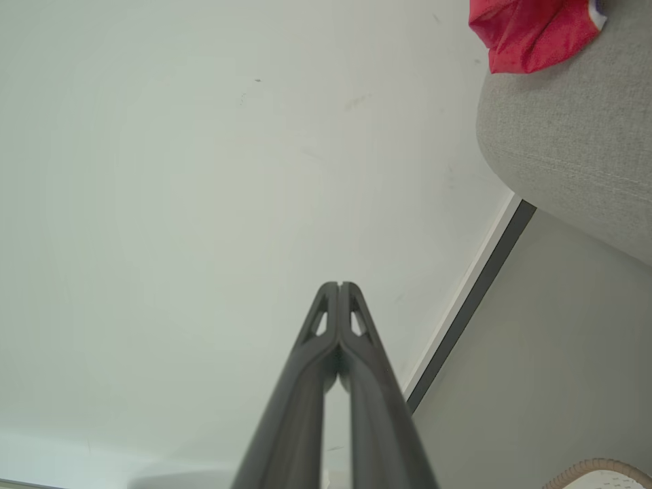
If you measured straight from the spot at (494, 234) to the spot at (292, 115) with a ruler, what would you get? (Unit: centimeters) -> Roughly 46.7 centimeters
Quick one: how much further out is the spot at (147, 81) than the spot at (578, 134)? (Unit: centimeters) -> Roughly 33.6 centimeters
How far is the spot at (578, 134) from the spot at (26, 451)? (Unit: centimeters) -> Roughly 138.1 centimeters
For this image, determine the depth of the spot at (494, 234). (Unit: centimeters) -> Roughly 68.6 centimeters
